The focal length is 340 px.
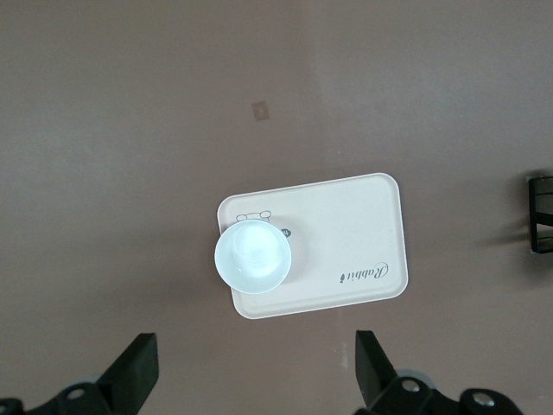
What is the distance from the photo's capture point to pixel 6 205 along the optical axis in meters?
0.56

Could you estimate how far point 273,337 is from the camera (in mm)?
598

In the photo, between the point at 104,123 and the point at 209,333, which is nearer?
the point at 104,123

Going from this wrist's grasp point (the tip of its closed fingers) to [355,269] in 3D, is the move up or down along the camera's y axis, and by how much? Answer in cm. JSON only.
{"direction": "down", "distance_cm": 3.8}

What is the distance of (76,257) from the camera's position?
0.58 metres

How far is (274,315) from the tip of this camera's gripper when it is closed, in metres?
0.44

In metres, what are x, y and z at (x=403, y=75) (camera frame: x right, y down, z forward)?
(0.200, -0.219, 0.538)

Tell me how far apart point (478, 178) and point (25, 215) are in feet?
2.53

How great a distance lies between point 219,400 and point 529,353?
0.57m

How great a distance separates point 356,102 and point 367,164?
0.337 ft

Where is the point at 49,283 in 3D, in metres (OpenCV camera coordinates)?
(-0.402, 0.126, 0.582)

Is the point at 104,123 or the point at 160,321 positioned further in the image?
the point at 160,321

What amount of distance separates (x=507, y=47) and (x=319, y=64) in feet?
1.00

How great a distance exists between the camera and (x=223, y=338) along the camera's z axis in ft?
1.96

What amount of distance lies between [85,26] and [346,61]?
1.365 feet

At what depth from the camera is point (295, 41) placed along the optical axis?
53.0 cm

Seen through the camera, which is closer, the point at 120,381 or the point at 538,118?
the point at 120,381

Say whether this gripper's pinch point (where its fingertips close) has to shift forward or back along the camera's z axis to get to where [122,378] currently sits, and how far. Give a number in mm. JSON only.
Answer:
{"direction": "back", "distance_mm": 48}

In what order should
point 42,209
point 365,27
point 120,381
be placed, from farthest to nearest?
point 42,209, point 365,27, point 120,381

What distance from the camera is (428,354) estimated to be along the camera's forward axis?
1.981ft

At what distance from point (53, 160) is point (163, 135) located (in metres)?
0.19

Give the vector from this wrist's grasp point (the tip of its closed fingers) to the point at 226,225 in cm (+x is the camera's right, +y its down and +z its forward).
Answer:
(-7.8, -3.9, 40.4)

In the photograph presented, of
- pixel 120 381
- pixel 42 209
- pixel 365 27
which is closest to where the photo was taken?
pixel 120 381

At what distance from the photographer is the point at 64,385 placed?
1.983ft

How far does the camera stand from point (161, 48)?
1.739ft

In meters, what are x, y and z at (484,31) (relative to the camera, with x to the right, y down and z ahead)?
(0.327, -0.286, 0.529)

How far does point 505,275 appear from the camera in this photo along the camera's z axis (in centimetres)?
58.6
